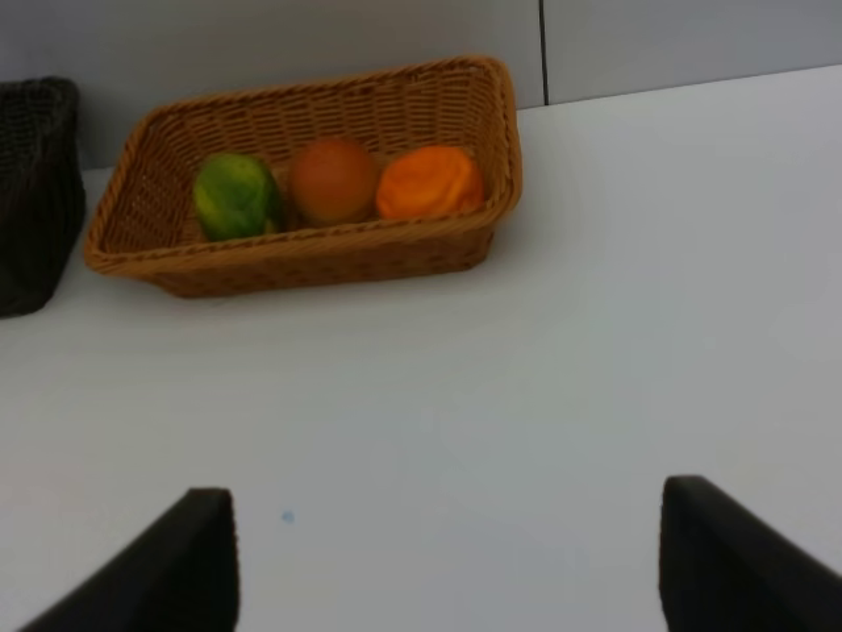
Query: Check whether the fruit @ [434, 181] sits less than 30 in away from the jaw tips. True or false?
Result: true
